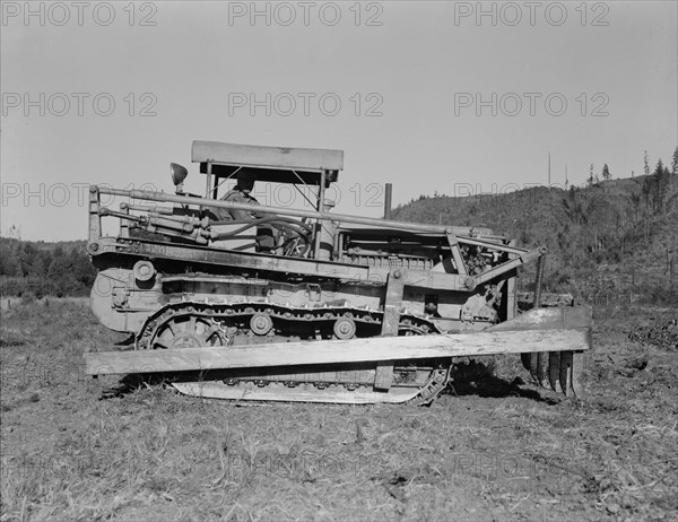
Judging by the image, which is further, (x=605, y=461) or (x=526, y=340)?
(x=526, y=340)

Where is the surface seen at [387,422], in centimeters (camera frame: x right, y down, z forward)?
(49, 165, 615)

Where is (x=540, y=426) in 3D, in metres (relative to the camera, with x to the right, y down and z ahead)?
(2.05, 1.68, 6.09)

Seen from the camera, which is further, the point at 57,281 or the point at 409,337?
the point at 57,281

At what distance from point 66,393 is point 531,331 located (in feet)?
18.4

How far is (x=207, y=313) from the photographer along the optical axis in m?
7.04

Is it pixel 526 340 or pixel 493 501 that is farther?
pixel 526 340

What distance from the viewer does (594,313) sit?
1753 cm

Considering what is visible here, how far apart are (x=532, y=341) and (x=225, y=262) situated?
12.2 ft

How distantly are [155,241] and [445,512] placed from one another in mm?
4783

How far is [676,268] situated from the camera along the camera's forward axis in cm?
2598

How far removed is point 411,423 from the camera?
6.07 m

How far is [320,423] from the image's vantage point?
19.9ft

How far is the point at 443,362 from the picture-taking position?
23.2ft

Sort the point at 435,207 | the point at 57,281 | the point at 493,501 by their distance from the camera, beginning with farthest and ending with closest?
the point at 435,207 → the point at 57,281 → the point at 493,501

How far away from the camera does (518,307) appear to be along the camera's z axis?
27.0 feet

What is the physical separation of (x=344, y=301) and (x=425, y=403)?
153cm

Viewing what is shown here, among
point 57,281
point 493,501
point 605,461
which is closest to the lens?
point 493,501

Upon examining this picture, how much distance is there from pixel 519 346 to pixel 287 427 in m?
2.84

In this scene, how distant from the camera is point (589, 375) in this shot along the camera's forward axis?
343 inches

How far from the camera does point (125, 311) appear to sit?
7379mm

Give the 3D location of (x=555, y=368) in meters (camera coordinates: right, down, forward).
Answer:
(2.72, 1.36, 7.57)

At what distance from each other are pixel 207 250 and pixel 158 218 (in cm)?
76
